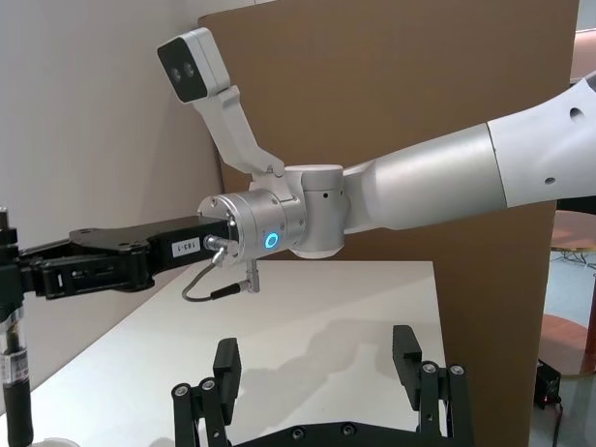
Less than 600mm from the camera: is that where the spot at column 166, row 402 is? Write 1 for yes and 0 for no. 1
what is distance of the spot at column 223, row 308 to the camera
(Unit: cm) 65.3cm
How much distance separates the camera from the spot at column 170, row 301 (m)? 0.696m
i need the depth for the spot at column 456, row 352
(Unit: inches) 32.8in
